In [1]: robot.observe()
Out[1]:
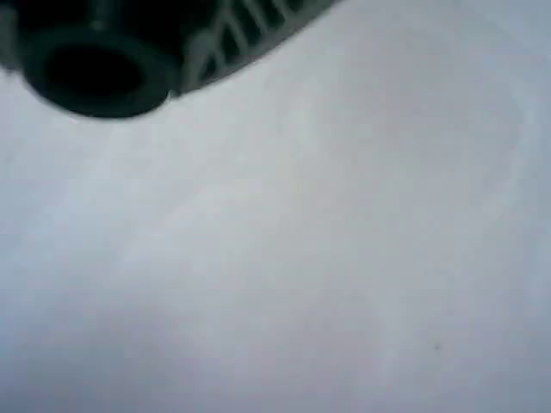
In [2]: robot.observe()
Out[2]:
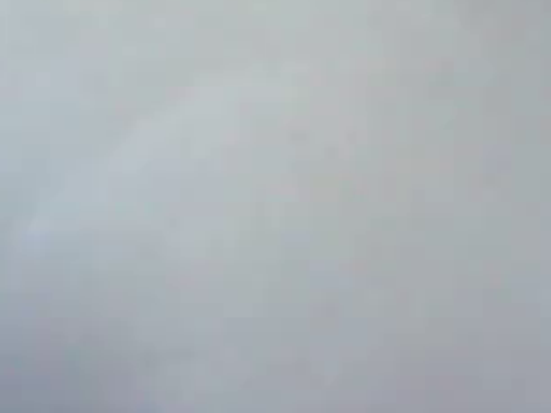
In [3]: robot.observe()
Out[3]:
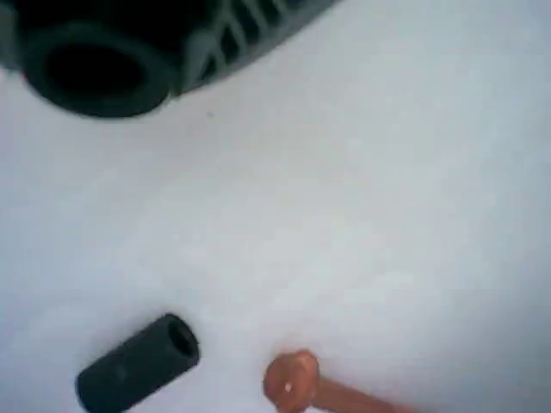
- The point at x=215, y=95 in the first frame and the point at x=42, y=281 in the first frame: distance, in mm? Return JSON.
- {"answer_mm": 137}
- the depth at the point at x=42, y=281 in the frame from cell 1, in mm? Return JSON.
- {"answer_mm": 208}
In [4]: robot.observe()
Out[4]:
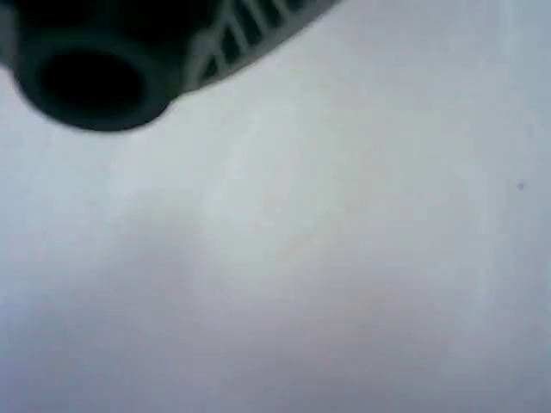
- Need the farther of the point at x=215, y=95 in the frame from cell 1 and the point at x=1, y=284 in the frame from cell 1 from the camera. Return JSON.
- {"answer": "point at x=1, y=284 in the frame from cell 1"}
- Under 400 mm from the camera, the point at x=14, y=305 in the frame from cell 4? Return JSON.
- {"answer": true}
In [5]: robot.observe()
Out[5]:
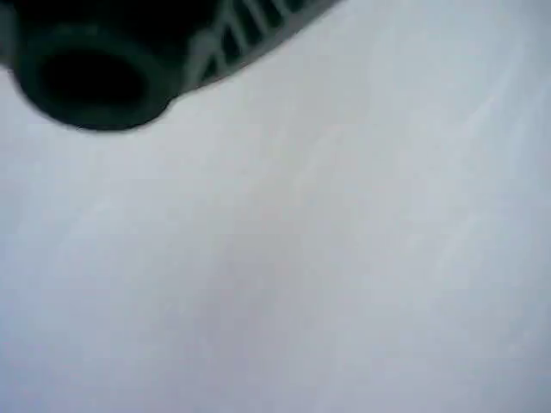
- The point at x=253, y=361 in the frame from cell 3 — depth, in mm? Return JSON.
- {"answer_mm": 192}
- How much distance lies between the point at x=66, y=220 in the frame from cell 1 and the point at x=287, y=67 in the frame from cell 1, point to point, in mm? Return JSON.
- {"answer_mm": 133}
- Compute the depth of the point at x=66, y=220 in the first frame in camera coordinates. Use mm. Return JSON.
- {"answer_mm": 196}
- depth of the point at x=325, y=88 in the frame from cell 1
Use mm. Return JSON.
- {"answer_mm": 174}
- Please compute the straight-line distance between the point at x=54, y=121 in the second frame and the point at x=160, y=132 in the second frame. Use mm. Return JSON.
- {"answer_mm": 25}
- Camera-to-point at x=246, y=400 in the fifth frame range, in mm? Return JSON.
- {"answer_mm": 295}
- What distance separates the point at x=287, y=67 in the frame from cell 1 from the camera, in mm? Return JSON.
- {"answer_mm": 170}
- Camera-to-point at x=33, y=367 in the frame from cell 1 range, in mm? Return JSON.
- {"answer_mm": 229}
